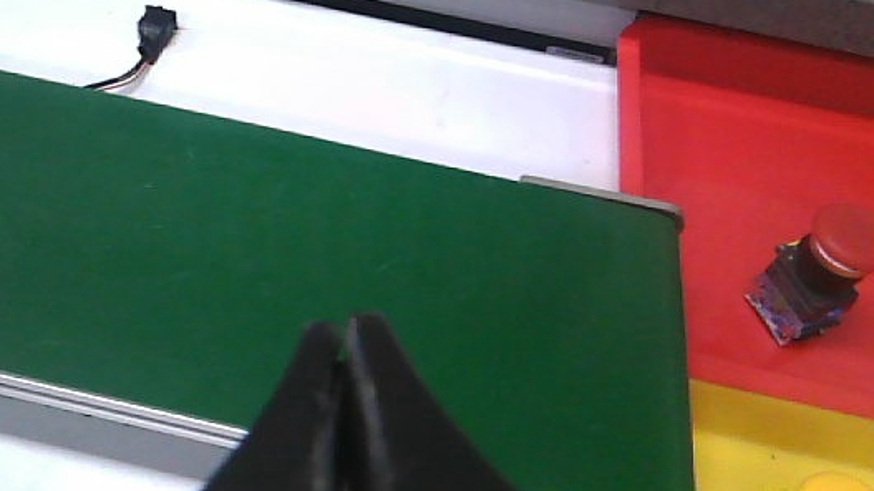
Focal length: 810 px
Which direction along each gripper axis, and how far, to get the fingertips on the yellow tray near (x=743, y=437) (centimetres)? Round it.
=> 19 centimetres right, 19 centimetres down and 22 centimetres forward from the fingertips.
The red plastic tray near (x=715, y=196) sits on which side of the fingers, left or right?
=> Confirmed: right.
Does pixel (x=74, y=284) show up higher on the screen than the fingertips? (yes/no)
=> Yes.
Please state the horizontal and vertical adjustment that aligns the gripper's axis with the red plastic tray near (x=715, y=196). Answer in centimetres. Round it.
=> To line the gripper up with the red plastic tray near (x=715, y=196) in its own frame, it should move 22 centimetres right and 12 centimetres down.
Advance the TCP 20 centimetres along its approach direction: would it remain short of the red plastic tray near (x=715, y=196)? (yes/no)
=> yes
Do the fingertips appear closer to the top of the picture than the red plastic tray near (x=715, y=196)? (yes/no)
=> No.
